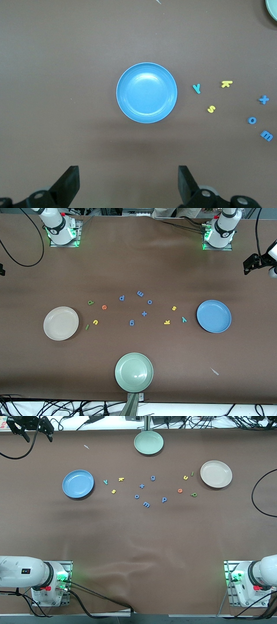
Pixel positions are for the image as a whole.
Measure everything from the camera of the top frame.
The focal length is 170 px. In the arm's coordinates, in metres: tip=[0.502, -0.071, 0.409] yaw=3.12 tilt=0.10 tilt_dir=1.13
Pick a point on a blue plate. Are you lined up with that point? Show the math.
Blue plate: at (147, 92)
Going straight down, the gripper lands at: (141, 102)
Error right in the picture: about 0.018 m
Error up in the picture: about 0.033 m
Picture right, in the arm's axes = (cos(yaw), sin(yaw)) = (cos(3.12), sin(3.12)) = (-1.000, 0.022)
Picture up, in the arm's axes = (-sin(yaw), cos(yaw)) = (-0.022, -1.000)
Move = error right * picture right + error up * picture up = 0.018 * (-1.000, 0.022) + 0.033 * (-0.022, -1.000) = (-0.019, -0.033) m
Goal = tip + move = (0.502, -0.071) + (-0.019, -0.033) = (0.483, -0.104) m
Distance to move = sqrt((-0.019)^2 + (-0.033)^2) = 0.038 m
Lined up (within 0.02 m)? 0.038 >= 0.02, so no
